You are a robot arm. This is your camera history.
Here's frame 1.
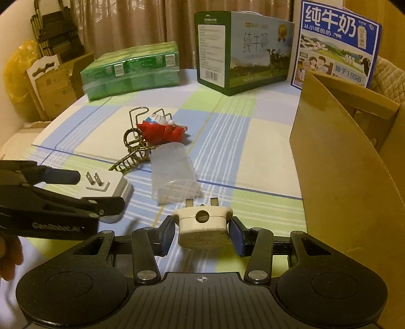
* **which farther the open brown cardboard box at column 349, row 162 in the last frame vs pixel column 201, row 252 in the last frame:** Pixel column 201, row 252 in the last frame.
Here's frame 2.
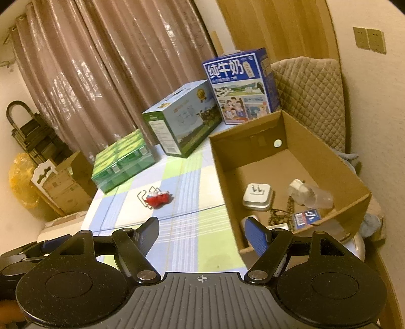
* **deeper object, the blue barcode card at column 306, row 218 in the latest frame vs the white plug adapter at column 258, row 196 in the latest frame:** The white plug adapter.
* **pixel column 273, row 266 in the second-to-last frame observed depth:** 159 mm.
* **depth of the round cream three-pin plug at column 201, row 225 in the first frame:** 117 mm.
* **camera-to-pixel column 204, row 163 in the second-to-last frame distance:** 264 mm.
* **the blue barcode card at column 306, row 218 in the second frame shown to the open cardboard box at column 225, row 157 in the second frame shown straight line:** 279 mm.
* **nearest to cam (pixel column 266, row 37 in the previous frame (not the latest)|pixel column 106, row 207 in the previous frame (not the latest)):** Pixel column 106, row 207 in the previous frame (not the latest).
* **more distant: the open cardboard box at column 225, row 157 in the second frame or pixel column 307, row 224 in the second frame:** The open cardboard box at column 225, row 157 in the second frame.
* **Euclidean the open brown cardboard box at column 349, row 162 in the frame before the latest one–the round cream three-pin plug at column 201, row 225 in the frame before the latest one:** 120 mm.
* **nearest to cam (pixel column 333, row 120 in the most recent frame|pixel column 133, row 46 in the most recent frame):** Pixel column 333, row 120 in the most recent frame.
